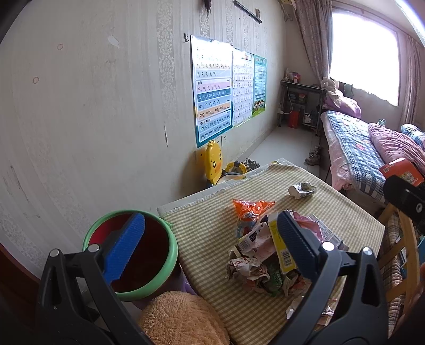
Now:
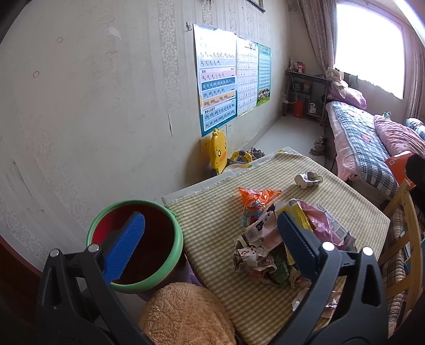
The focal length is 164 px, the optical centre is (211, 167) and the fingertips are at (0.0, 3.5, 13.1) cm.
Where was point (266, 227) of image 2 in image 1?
[259, 238]
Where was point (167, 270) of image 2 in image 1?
[162, 278]
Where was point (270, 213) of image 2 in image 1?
[263, 224]
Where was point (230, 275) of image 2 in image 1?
[224, 285]
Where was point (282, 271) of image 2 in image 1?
[275, 280]
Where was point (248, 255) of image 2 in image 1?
[241, 265]
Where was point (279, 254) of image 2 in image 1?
[272, 264]
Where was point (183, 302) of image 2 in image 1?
[179, 310]
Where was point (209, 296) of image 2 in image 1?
[204, 305]
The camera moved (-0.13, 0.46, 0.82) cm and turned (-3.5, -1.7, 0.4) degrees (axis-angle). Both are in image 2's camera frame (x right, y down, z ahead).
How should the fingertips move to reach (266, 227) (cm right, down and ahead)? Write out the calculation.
Same point in image 1: (259, 238)
Lens distortion: too large to triangulate
Depth by eye ~ 29.5 cm
Right of the camera ~ 10.8 cm
Down from the camera ~ 11.9 cm
From the fingertips = (right, down, depth) - fingertips = (10.8, 11.9, 29.5) - (0.0, 3.5, 13.1) = (10.8, 8.4, 16.4) cm
Between the fingers? no
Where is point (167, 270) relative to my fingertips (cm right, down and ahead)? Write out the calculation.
Same point in image 1: (162, 278)
Lens distortion: too large to triangulate
Depth by eye ~ 24.6 cm
Right of the camera ~ -7.9 cm
Down from the camera ~ 18.8 cm
From the fingertips = (right, down, depth) - fingertips = (-7.9, 18.8, 24.6) - (0.0, 3.5, 13.1) = (-7.9, 15.3, 11.5) cm
Between the fingers? no
